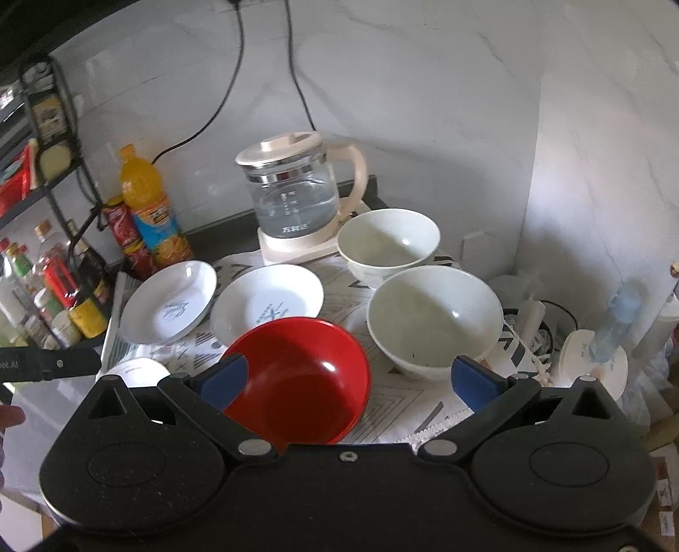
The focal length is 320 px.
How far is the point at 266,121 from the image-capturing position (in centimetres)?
52.8

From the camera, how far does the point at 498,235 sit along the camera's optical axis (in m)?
0.944

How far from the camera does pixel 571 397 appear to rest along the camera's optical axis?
0.067 metres

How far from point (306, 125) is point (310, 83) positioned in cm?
8.8

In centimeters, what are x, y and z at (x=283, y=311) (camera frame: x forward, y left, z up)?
(45.1, 9.4, -4.6)

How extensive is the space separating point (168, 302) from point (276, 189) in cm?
28.3

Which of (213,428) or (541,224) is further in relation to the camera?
(541,224)

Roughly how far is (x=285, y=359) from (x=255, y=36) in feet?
1.742

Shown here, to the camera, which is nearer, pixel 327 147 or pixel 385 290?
pixel 385 290

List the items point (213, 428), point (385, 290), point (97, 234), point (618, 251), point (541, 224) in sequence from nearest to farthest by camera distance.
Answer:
point (213, 428), point (385, 290), point (97, 234), point (618, 251), point (541, 224)

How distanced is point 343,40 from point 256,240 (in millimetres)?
429

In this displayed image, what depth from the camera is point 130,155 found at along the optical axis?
416mm

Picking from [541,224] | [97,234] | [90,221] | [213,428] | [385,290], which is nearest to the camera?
[213,428]

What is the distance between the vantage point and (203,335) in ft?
1.439

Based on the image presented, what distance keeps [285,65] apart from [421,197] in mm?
451

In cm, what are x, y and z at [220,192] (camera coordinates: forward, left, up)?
(58.2, 25.7, 17.6)

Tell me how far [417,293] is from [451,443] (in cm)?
33.8

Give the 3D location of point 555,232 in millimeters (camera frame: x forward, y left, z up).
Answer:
(818, -639, 148)

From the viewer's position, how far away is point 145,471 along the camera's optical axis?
1.63 inches

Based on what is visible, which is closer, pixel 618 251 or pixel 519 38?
pixel 519 38

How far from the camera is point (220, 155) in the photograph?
0.538 meters

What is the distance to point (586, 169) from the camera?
0.618 meters

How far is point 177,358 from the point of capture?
1.339 ft
